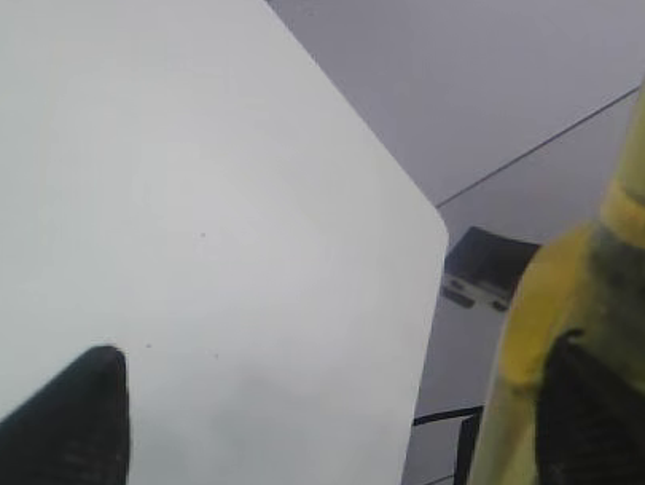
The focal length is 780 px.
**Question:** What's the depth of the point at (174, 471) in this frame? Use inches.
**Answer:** 15.3 inches or so.

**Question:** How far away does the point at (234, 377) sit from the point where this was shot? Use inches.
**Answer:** Around 17.8 inches.

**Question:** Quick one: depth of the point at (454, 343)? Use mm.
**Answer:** It's about 974 millimetres away.

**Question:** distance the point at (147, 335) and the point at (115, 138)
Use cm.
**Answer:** I get 12.9 centimetres.

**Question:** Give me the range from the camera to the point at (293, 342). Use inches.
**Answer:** Roughly 20.0 inches from the viewpoint.

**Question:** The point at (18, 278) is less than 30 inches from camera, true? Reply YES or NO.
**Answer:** YES

